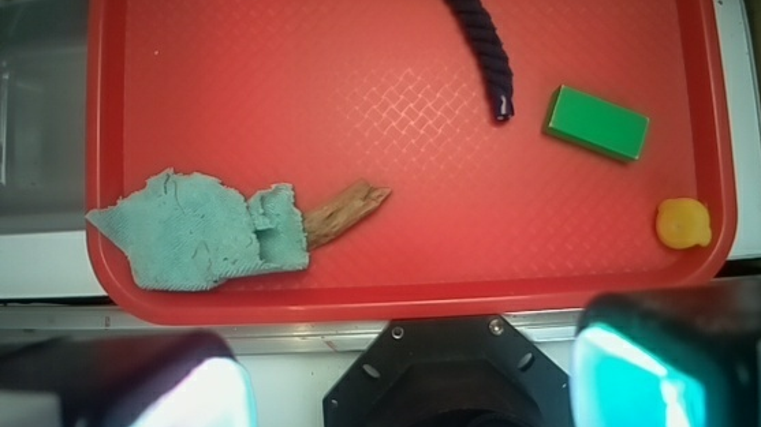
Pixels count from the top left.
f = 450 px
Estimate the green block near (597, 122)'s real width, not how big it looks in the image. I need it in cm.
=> approx. 3.5 cm
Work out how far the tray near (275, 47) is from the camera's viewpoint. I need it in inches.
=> approx. 12.2 in
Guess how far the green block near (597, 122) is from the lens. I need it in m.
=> approx. 0.300 m
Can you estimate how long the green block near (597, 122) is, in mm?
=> approx. 68 mm
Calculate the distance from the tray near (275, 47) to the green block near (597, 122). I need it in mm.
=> approx. 226 mm
